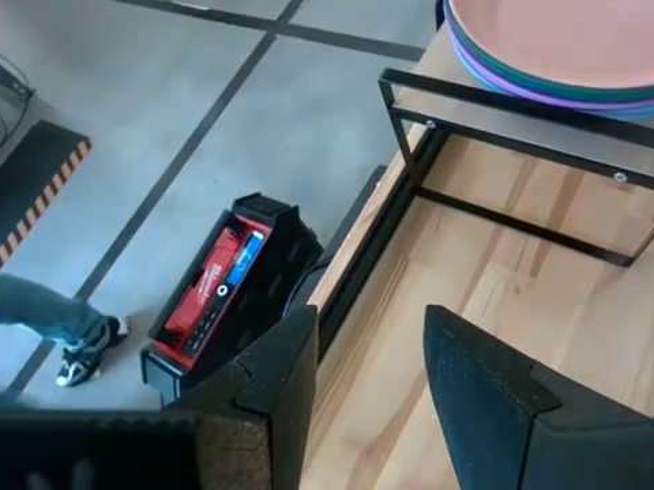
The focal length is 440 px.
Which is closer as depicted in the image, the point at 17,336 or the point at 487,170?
the point at 487,170

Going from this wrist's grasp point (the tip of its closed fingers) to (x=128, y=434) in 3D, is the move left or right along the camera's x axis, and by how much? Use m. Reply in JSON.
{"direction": "left", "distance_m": 0.028}

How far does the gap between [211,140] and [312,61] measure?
549 mm

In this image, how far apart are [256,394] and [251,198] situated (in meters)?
1.114

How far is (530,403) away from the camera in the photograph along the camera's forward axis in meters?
0.061

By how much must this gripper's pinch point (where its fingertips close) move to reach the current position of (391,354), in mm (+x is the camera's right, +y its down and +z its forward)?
(47, 81, 296)

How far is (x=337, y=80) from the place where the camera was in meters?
1.801

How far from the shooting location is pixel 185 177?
1.847 meters

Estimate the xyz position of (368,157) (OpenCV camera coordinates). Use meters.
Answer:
(0.149, -0.314, 1.578)

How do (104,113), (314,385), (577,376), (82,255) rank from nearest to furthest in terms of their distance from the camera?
(314,385) → (577,376) → (82,255) → (104,113)

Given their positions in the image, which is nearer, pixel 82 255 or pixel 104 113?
pixel 82 255

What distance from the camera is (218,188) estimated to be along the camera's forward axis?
1758 millimetres

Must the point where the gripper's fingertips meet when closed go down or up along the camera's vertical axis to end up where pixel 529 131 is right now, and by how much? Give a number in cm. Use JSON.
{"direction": "up", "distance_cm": 9.4}

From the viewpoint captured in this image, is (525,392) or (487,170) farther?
(487,170)

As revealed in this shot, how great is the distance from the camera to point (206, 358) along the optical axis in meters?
1.017

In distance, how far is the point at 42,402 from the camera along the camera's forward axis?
1598 mm

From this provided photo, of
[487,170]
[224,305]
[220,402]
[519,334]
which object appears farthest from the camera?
[224,305]

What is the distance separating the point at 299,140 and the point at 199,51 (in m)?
0.893

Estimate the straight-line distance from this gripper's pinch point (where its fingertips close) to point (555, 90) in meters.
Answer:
0.209

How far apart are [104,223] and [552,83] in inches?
77.20

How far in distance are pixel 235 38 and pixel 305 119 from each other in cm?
72.5

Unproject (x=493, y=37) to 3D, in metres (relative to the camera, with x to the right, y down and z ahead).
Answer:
(0.108, -0.135, 0.282)

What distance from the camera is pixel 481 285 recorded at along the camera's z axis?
1.327 ft

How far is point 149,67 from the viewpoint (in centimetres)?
226.9

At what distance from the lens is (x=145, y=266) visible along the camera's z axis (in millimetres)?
1714

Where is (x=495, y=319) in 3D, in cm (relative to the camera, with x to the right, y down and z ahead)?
(15.0, 6.6, 38.8)

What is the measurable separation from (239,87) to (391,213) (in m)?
1.732
